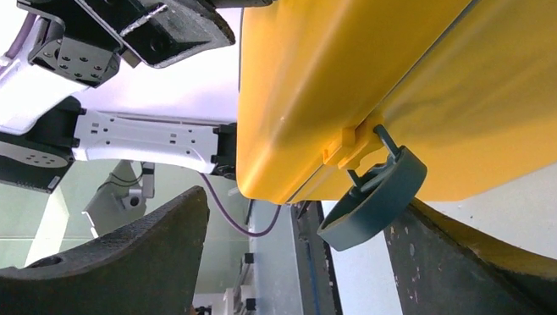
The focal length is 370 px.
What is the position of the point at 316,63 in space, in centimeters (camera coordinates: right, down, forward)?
(1.0, -2.5, 9.5)

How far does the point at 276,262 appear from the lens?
750mm

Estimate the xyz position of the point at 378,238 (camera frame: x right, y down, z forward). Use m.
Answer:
(0.098, 0.079, 0.354)

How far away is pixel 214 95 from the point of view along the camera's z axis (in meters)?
0.923

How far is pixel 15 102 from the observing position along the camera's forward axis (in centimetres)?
38.9

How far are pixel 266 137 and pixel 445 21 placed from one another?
78 millimetres

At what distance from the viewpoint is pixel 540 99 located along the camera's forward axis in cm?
11.4

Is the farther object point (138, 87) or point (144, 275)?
point (138, 87)

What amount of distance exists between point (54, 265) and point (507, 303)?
8.1cm

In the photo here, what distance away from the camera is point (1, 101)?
1.271 feet

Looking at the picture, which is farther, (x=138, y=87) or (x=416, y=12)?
(x=138, y=87)

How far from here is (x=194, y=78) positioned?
875 mm

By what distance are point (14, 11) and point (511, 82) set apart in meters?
0.865

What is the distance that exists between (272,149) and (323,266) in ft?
1.260

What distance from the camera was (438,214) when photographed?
4.13 inches

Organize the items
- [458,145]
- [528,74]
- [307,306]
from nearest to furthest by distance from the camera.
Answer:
[528,74]
[458,145]
[307,306]

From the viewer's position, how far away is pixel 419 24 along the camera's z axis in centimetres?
7.9

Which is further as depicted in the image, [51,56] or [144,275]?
[51,56]

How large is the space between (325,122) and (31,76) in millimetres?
334

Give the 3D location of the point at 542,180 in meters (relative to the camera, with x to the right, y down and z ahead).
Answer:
(0.141, 0.013, 0.187)

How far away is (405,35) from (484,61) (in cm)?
2.7

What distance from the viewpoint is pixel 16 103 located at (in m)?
0.391

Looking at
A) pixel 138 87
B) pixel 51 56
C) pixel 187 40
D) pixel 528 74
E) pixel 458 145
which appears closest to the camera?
pixel 528 74
